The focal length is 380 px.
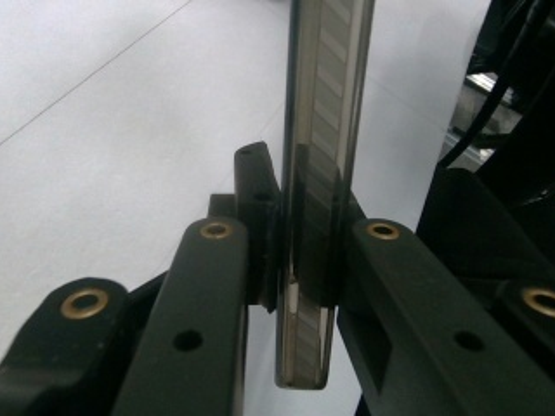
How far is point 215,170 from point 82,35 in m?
0.111

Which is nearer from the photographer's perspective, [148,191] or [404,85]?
[148,191]

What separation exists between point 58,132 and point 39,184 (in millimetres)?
30

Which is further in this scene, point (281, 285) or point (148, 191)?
point (148, 191)

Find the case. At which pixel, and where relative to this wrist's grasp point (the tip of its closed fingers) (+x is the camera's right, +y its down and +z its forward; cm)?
(318, 198), offset (1.1, 0.2, -2.4)

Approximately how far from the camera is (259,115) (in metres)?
0.228

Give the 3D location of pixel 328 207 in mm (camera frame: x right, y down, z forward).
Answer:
(11, 0, 84)

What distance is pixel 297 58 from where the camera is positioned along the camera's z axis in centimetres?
7.4

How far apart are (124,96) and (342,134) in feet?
0.530

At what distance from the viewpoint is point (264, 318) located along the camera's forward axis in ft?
0.570

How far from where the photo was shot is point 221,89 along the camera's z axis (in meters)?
0.226

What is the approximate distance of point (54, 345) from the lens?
0.051m

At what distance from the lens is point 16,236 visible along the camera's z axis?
0.150 metres

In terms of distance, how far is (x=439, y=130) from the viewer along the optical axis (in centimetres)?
28.5

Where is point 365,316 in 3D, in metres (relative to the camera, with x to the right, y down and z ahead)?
(0.018, 0.023, 0.081)

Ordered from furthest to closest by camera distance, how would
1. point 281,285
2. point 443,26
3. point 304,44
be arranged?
point 443,26 > point 281,285 > point 304,44

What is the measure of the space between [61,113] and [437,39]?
1.041 ft

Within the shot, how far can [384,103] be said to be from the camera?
277 mm
